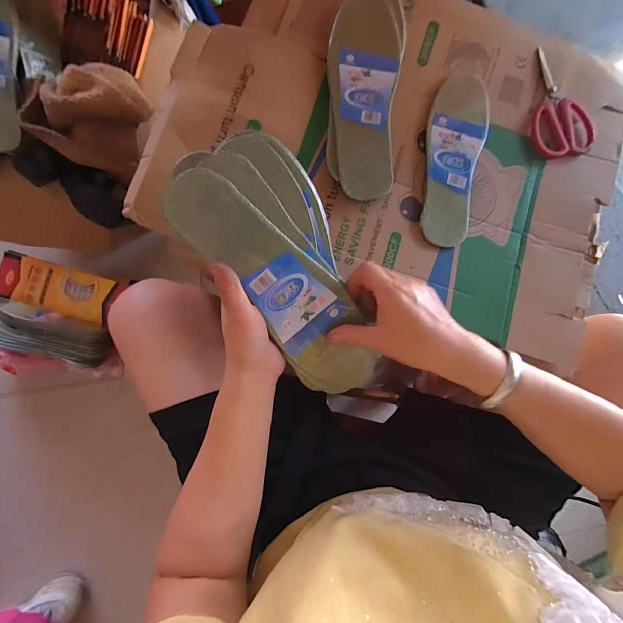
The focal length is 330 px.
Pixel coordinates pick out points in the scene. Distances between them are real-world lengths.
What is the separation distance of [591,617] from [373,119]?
0.447 meters

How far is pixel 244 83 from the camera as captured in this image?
1.218 feet

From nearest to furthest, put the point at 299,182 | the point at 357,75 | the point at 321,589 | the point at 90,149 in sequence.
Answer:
the point at 321,589 < the point at 299,182 < the point at 357,75 < the point at 90,149

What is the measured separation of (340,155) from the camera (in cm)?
38.3

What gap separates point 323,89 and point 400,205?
16.8 centimetres

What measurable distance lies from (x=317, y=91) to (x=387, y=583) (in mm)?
477

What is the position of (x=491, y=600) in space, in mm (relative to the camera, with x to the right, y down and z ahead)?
(109, 175, 213)

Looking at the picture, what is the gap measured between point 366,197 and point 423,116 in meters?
0.133

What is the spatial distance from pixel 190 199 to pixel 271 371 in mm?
171

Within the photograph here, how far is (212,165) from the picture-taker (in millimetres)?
274

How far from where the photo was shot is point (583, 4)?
87.0 centimetres

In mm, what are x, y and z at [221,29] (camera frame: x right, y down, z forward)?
(-107, -333, 373)

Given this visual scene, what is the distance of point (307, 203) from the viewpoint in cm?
31.6

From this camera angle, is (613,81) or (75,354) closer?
(613,81)

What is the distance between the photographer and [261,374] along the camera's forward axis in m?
0.306

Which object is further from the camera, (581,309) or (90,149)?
(90,149)

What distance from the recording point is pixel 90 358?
72.2 cm

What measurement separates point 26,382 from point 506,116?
43.60 inches

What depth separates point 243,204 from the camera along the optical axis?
0.288 metres

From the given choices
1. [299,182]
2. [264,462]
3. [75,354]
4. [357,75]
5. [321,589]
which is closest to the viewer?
[321,589]

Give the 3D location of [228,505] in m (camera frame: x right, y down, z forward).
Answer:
(-0.073, 0.169, 0.299)

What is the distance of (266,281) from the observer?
312mm

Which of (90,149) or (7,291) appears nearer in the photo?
(90,149)
